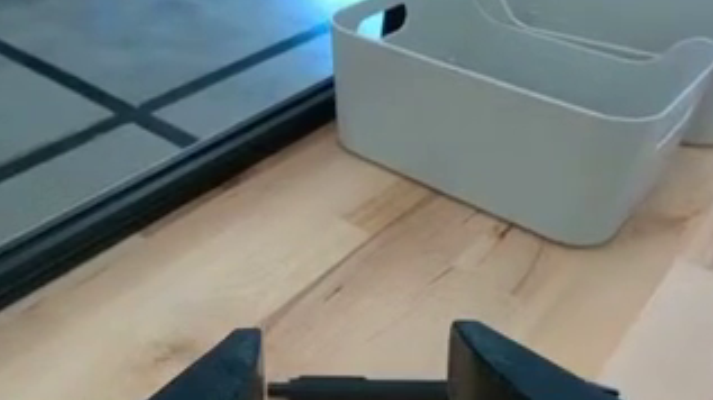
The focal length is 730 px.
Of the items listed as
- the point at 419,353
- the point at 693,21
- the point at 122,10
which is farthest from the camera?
the point at 122,10

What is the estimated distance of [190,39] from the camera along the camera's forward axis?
101.56 inches

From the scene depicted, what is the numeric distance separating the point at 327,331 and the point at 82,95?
2.080 metres

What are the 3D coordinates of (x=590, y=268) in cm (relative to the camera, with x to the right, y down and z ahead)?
(11.9, 3.6, 38.6)

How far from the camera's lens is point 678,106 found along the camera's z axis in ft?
1.213

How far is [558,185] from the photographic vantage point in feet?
1.275

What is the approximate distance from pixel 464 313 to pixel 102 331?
0.551 ft

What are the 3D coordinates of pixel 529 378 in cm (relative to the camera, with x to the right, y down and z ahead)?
(2.0, 2.1, 8.6)

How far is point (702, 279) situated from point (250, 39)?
2.372 meters

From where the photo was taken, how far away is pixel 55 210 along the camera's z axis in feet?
5.597

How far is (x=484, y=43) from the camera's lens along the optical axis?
52.1cm

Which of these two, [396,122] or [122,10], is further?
[122,10]

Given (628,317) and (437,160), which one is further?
(437,160)

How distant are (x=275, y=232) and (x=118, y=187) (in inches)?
3.51

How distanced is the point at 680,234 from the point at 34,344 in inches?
13.38

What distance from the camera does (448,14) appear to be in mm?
517

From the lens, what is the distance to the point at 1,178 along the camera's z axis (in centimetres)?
180.2

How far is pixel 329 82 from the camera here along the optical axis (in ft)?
1.644

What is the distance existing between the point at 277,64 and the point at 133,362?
222.6 cm

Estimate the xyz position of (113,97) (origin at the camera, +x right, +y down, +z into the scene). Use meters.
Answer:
(-0.750, -0.315, 2.194)

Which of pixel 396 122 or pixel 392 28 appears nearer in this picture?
pixel 396 122

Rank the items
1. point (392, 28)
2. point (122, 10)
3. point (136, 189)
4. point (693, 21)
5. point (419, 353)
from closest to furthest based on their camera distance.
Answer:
point (419, 353) → point (136, 189) → point (392, 28) → point (693, 21) → point (122, 10)

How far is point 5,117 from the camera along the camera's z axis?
6.736 feet
